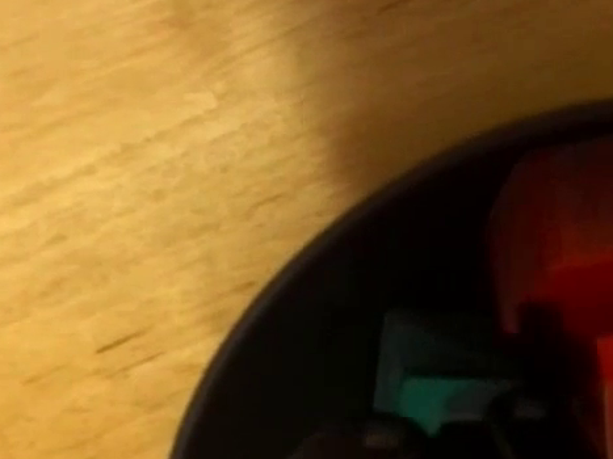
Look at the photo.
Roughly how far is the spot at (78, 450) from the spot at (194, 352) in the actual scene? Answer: ~0.038 m
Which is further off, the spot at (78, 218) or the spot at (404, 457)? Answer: the spot at (78, 218)
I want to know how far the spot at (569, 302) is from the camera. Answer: ~0.149 m
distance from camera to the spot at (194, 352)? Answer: ~0.226 m
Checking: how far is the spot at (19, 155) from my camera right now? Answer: ~0.216 m
